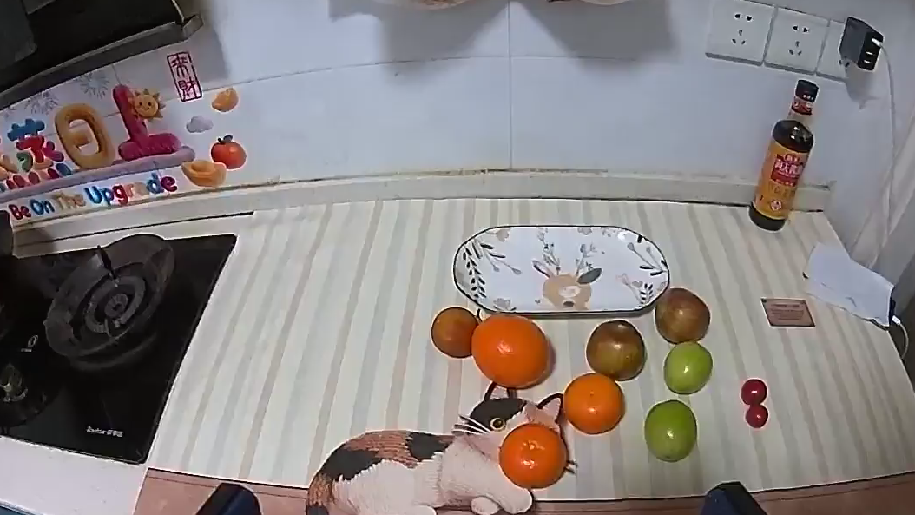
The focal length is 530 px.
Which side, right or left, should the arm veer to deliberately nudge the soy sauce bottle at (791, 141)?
right
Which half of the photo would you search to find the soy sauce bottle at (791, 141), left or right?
right
